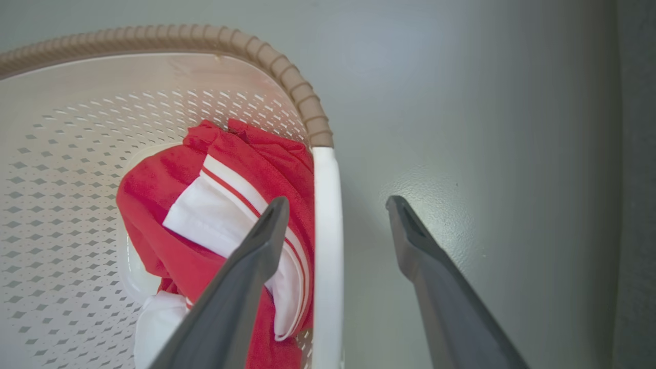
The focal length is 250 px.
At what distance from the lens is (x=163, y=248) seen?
6.54 inches

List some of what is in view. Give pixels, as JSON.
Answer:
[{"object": "garment", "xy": [154, 205]}, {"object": "basket", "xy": [287, 67]}]
